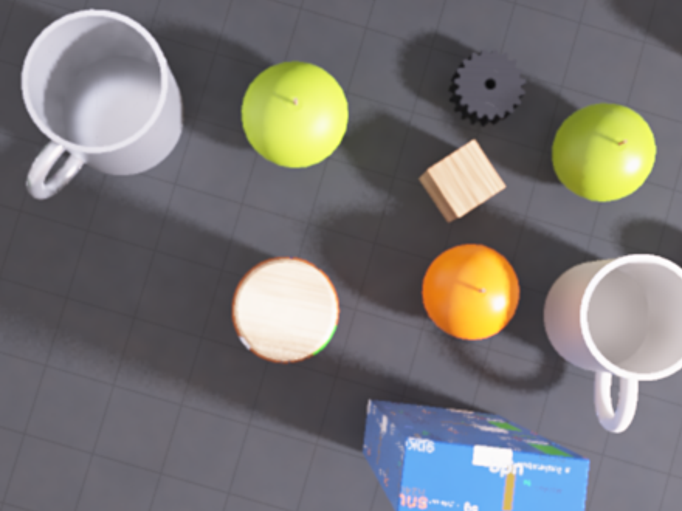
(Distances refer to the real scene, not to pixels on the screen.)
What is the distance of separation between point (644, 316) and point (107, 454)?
384 mm

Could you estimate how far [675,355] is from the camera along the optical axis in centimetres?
56.9

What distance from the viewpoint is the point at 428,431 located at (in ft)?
1.559

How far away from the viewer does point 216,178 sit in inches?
24.44

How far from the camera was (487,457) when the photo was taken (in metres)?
0.439

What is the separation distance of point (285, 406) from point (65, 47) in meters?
0.279

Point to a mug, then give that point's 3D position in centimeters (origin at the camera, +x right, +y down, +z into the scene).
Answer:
(99,98), at (-16.7, -10.9, 61.5)

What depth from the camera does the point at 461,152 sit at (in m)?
0.595

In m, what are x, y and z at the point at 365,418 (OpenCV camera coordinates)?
(0.017, 0.113, 0.618)

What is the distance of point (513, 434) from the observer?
1.684 ft

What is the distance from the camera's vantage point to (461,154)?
595mm

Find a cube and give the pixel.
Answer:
(461, 181)

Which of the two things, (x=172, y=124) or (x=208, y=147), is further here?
(x=208, y=147)

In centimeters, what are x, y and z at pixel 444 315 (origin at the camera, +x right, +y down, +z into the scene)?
(6.7, 3.9, 57.9)

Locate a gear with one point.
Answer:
(487,87)

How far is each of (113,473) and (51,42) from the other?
28.7 cm

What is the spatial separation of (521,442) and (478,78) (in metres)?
0.258

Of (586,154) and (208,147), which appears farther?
(208,147)

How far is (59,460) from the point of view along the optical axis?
0.602m

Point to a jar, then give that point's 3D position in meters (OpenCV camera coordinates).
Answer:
[285,310], at (-0.031, 0.031, 0.507)
